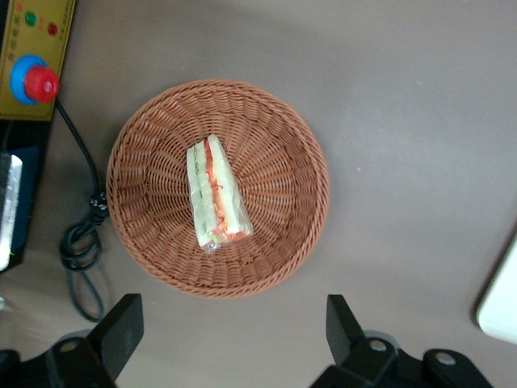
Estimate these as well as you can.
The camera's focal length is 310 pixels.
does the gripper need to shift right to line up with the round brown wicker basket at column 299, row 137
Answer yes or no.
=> yes
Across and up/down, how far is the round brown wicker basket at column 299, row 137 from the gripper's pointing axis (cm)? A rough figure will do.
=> right by 6 cm; up by 9 cm
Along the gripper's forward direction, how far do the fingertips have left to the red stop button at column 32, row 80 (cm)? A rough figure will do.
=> 22 cm
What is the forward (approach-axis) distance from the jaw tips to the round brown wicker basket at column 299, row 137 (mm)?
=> 244 mm
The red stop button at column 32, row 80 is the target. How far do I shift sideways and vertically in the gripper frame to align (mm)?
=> left by 246 mm; up by 152 mm
